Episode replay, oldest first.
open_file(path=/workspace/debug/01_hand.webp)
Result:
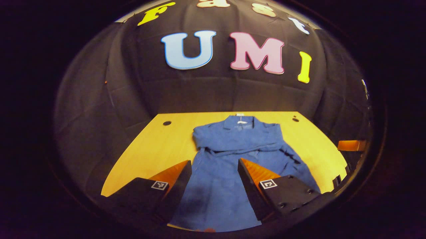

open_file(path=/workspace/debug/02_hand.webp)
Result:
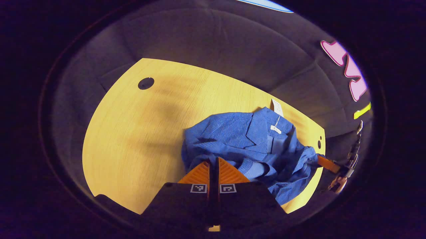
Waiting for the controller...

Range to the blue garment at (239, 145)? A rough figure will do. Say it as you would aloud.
Twenty-six centimetres
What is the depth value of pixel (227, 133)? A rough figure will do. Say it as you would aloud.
Twenty-six centimetres
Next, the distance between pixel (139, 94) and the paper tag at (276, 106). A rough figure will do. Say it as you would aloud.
Forty-seven centimetres
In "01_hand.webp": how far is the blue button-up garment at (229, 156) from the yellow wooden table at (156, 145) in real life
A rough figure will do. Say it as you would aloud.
Thirty-two centimetres
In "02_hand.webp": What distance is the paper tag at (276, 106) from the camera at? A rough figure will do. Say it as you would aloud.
Thirty-four centimetres
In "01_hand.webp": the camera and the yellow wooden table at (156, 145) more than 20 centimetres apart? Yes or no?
Yes
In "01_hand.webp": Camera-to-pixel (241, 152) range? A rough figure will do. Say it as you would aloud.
Thirty-five centimetres
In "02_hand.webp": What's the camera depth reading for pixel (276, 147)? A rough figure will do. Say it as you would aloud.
Twenty-eight centimetres
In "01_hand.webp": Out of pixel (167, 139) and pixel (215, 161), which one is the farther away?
Pixel (167, 139)
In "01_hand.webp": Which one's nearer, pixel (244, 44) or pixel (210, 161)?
Pixel (210, 161)
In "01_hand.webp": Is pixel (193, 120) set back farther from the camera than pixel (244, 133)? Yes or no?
Yes
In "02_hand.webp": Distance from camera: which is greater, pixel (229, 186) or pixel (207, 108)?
Pixel (207, 108)
